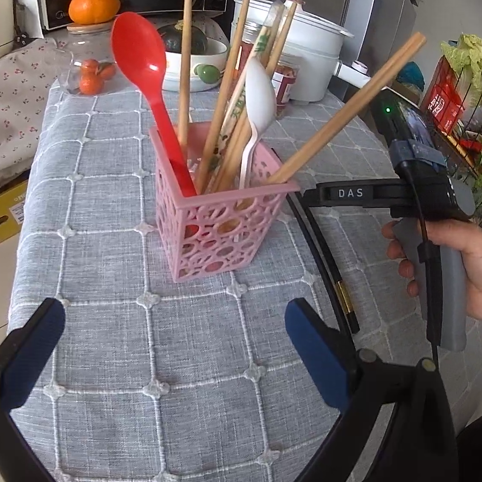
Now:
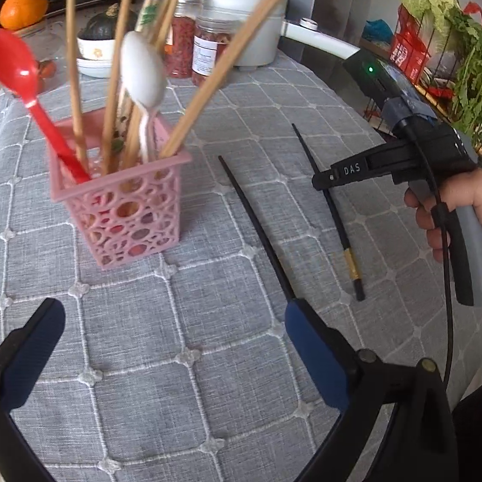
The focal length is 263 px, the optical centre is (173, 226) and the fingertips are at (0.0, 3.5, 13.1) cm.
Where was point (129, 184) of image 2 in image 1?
[242, 203]
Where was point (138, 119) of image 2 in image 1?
[242, 140]
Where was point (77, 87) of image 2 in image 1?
[186, 96]
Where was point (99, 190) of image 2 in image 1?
[216, 204]
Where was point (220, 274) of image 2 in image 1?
[284, 297]
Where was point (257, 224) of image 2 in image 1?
[317, 254]
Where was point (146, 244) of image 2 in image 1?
[224, 261]
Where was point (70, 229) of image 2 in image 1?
[139, 237]
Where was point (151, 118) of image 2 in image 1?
[256, 142]
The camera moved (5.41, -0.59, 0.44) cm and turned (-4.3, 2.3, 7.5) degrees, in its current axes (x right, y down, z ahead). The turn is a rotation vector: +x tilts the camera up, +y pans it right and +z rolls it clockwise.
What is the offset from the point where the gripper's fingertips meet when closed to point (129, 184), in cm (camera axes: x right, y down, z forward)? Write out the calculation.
Same point in image 1: (242, 203)
Lens distortion: small
Corrected for the turn = (242, 203) rotated by (4.3, -2.3, -7.5) degrees = (227, 175)
Disparity in x = 227 - 129 = 98 px
Pixels from centre = 227 - 173 = 54 px
Depth = (focal length * move right - pixels from centre * move ahead) / disparity = (263 * 5.41 - 54 * 0.44) / 98 = (1422.83 - 23.76) / 98 = 1399.07 / 98 = 14.3 cm
Right of the camera = (x - centre x) * depth / focal length = (129 - 173) * 14.3 / 263 = -2.4 cm
Down from the camera = (y - centre y) * depth / focal length = (184 - 226) * 14.3 / 263 = -2.3 cm
Offset = (right, down, depth) - fingertips = (-2.4, -2.3, 14.3) - (0.0, 3.5, 13.1) = (-2.4, -5.8, 1.2) cm
Between the fingers? no
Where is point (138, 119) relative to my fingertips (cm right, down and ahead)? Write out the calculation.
Same point in image 1: (242, 140)
Lens distortion: too large to triangulate
Depth ≈ 16.3 cm
Right of the camera ≈ -2.4 cm
Down from the camera ≈ -7.1 cm
Offset = (right, down, depth) - fingertips = (-2.4, -7.1, 16.3) - (0.0, 3.5, 13.1) = (-2.4, -10.6, 3.2) cm
Between the fingers? no
